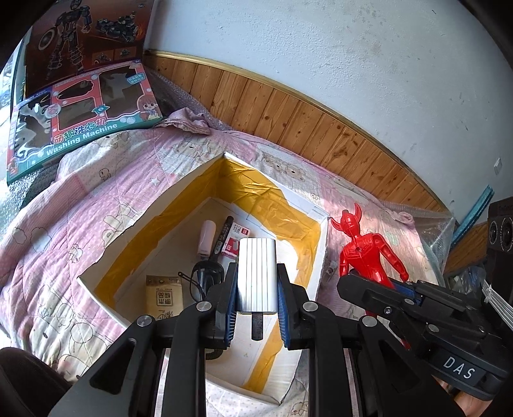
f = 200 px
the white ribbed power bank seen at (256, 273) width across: 0.020 meters
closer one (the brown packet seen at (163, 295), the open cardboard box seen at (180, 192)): the brown packet
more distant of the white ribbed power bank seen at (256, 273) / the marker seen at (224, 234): the marker
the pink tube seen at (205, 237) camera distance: 0.314 meters
